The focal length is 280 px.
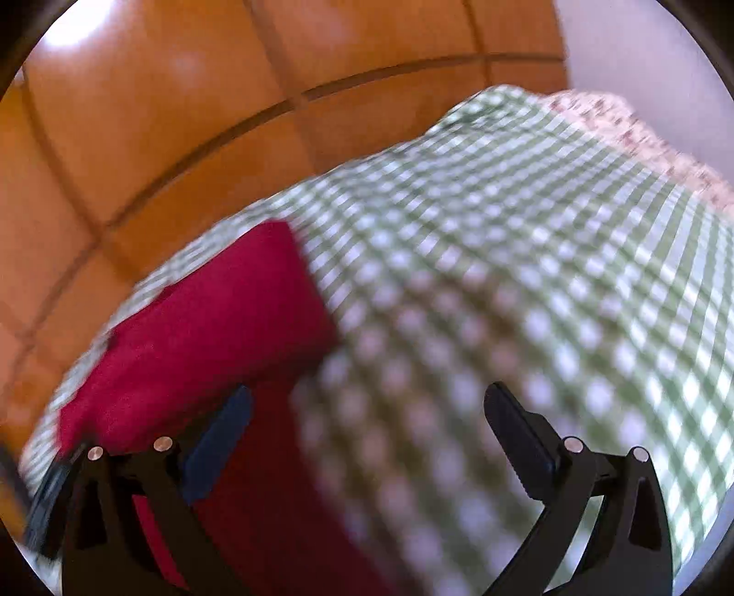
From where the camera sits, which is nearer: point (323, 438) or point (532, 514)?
point (532, 514)

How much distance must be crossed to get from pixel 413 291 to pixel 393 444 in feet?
0.358

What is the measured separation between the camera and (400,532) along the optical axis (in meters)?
0.107

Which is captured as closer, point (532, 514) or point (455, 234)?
point (532, 514)

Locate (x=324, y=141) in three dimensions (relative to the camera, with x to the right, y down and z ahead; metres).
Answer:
(-0.063, -0.257, 0.372)

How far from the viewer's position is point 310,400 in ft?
0.553

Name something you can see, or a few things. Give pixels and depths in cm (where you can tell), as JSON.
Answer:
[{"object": "floral fabric", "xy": [642, 133]}, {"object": "garment", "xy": [206, 330]}, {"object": "checked cloth", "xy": [550, 256], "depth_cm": 19.0}]

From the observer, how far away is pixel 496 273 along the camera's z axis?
7.65 inches

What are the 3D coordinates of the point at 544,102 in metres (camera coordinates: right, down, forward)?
(0.302, -0.353, 0.309)

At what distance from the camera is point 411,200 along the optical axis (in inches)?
11.03

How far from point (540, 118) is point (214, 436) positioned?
539 mm

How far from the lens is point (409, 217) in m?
0.264

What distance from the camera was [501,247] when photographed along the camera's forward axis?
0.695 ft

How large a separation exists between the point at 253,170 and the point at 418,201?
25.1 cm

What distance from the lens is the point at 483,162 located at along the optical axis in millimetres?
298

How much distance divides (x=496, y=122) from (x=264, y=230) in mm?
388

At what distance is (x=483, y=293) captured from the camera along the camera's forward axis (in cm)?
18.5

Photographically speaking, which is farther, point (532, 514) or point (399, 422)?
point (399, 422)
